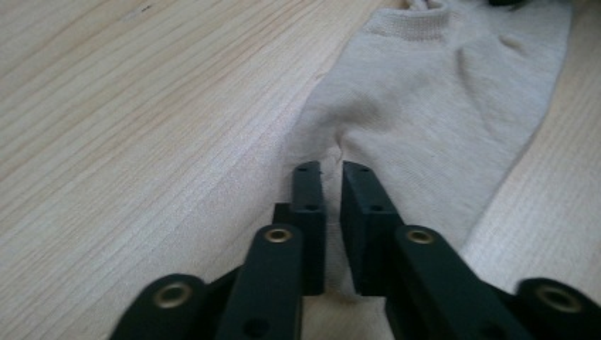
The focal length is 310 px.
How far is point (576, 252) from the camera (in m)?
0.111
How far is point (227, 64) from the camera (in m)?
0.143
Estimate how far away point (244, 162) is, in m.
0.125
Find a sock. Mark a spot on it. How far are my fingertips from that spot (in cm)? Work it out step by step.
Where the fingertips would meet: at (326, 190), depth ≈ 11.4 cm
Sock: at (427, 105), depth ≈ 13.0 cm
Ahead = object depth - fingertip depth = 13.0 - 11.4 = 1.6 cm
Right of the fingertips ≈ 4.4 cm
Down from the fingertips ≈ -3.5 cm
Total distance = sqrt(ahead^2 + right^2 + down^2) = sqrt(1.6^2 + 4.4^2 + (-3.5)^2) = 5.8 cm
